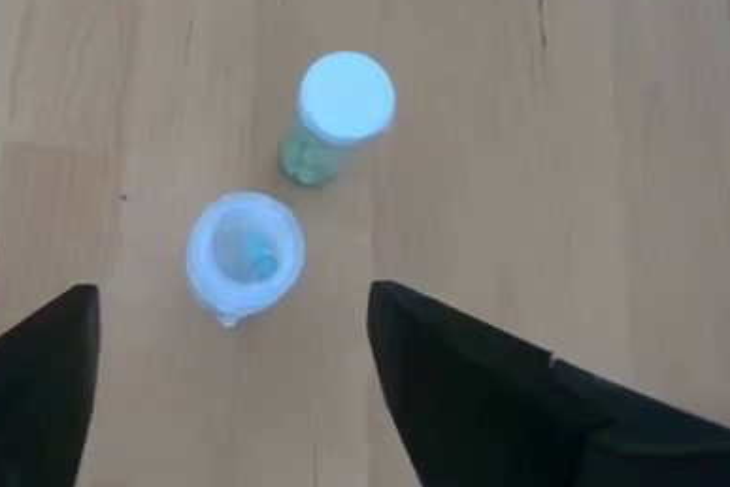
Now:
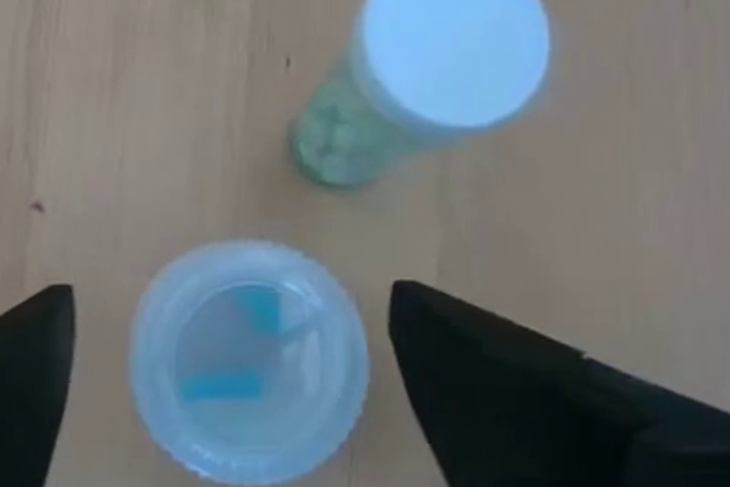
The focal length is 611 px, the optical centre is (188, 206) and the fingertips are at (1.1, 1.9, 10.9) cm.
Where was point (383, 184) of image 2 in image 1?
[334, 183]
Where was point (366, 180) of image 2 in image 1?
[324, 180]
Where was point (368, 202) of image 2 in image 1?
[329, 195]
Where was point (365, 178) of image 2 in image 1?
[323, 179]
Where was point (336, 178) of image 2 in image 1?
[307, 180]
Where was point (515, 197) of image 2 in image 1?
[420, 193]
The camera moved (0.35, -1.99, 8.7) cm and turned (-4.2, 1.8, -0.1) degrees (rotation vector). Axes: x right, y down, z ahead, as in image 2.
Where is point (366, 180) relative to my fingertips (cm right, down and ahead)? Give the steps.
In image 1: (324, 180)
Lens distortion: small
Corrected for the turn = (324, 180) rotated by (4.2, -1.8, 0.1) degrees = (305, 135)
Parallax in x = 305 − 366 = -61 px
Pixels from centre = 305 − 188 = 117 px
Depth = (focal length × move right − pixels from centre × move ahead) ÷ parallax = (611 × 0.35 − 117 × 8.7) ÷ (-61) = (213.85 − 1017.9) ÷ (-61) = -804.05 ÷ (-61) = 13.2 cm
Right of the camera = (x − centre x) × depth ÷ focal length = (366 − 188) × 13.2 ÷ 611 = 3.8 cm
Down from the camera = (y − centre y) × depth ÷ focal length = (180 − 206) × 13.2 ÷ 611 = -0.6 cm
From the fingertips = (right, down, depth) − fingertips = (3.8, -0.6, 13.2) − (1.1, 1.9, 10.9) = (2.7, -2.5, 2.3) cm
Between the fingers? no
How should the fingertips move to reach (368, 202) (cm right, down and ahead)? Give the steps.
In image 1: (329, 195)
Lens distortion: small
Corrected for the turn = (329, 195) rotated by (4.2, -1.8, 0.1) degrees = (309, 151)
Parallax in x = 309 − 368 = -59 px
Pixels from centre = 309 − 188 = 121 px
Depth = (focal length × move right − pixels from centre × move ahead) ÷ parallax = (611 × 0.35 − 121 × 8.7) ÷ (-59) = (213.85 − 1052.7) ÷ (-59) = -838.85 ÷ (-59) = 14.2 cm
Right of the camera = (x − centre x) × depth ÷ focal length = (368 − 188) × 14.2 ÷ 611 = 4.2 cm
Down from the camera = (y − centre y) × depth ÷ focal length = (202 − 206) × 14.2 ÷ 611 = -0.1 cm
From the fingertips = (right, down, depth) − fingertips = (4.2, -0.1, 14.2) − (1.1, 1.9, 10.9) = (3.1, -2.0, 3.3) cm
Between the fingers? no
